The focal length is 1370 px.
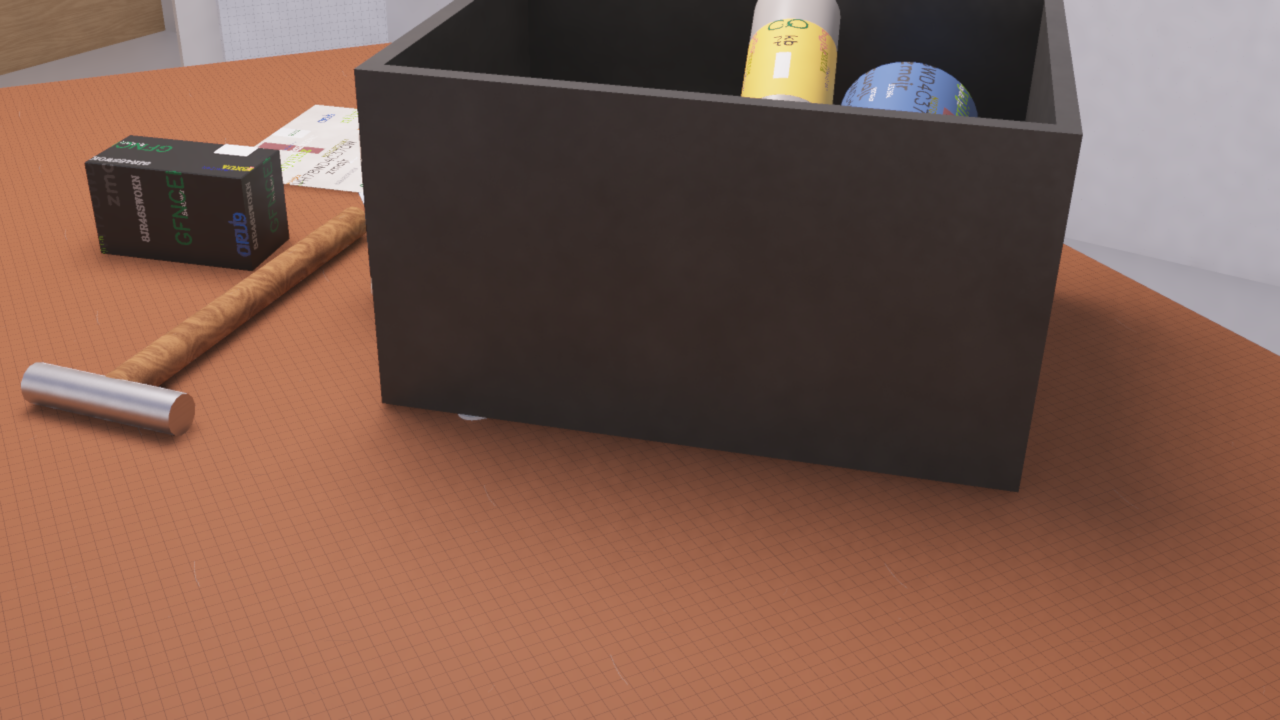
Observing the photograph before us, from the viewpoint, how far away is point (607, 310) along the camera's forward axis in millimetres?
813

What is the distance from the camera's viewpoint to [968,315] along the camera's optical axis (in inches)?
29.97

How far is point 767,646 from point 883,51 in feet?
1.61

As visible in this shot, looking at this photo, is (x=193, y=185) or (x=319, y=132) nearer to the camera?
(x=193, y=185)

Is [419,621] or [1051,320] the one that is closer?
[419,621]

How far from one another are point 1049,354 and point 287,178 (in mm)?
678

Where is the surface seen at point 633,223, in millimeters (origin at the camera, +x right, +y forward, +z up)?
(-4, 782, 78)

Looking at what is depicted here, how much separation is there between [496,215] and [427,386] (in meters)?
0.13

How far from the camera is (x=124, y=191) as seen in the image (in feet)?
3.45

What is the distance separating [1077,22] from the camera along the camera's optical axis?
3.31 meters

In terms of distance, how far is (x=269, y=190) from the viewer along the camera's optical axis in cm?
106.9

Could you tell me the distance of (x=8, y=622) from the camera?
27.18 inches

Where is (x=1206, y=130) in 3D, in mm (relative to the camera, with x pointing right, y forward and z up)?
(1344, 3251, 545)

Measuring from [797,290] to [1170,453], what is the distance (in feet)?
0.88

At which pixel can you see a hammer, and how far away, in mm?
[185, 342], 911 mm

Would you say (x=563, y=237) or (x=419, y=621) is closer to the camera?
(x=419, y=621)

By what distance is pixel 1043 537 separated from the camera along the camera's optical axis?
2.527 ft

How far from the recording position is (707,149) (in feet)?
2.46
